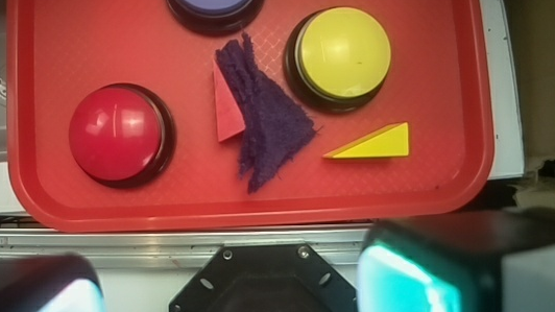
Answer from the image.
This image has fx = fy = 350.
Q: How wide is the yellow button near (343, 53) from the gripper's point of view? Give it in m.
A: I'd say 0.072 meters.
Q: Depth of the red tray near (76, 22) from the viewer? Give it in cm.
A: The depth is 28.9 centimeters.
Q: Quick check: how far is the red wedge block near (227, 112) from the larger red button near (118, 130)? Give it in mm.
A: About 82 millimeters apart.
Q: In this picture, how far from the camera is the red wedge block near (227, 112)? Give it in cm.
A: Around 26.2 centimeters.
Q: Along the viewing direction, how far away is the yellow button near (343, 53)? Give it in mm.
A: 257 millimeters from the camera.
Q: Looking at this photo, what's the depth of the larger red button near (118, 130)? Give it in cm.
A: Estimated at 25.1 centimeters.
